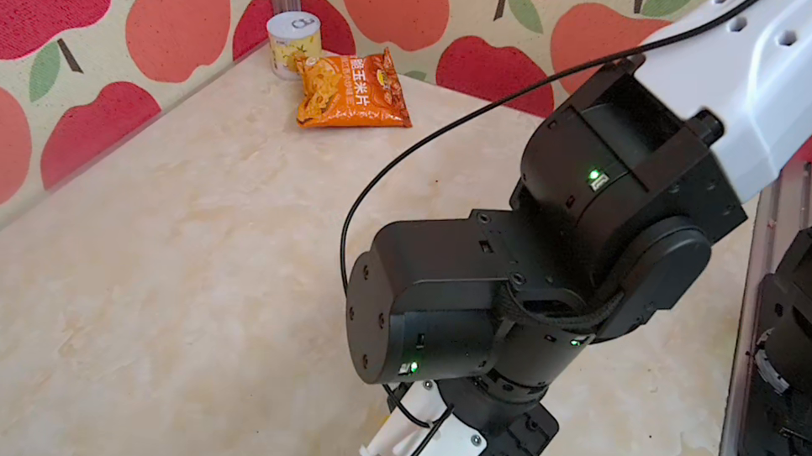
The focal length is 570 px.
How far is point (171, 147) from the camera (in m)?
0.71
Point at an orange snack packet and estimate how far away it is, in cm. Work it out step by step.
Pixel: (353, 85)
Edge pixels: (305, 89), (400, 87)
Apparent size = sqrt((400 - 305)^2 + (89 - 87)^2) = 95 px
Physical size ≈ 12.6 cm
Depth = focal length * physical size / apparent size = 570 * 12.6 / 95 = 75.6 cm
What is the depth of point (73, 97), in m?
0.69
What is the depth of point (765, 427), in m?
0.44
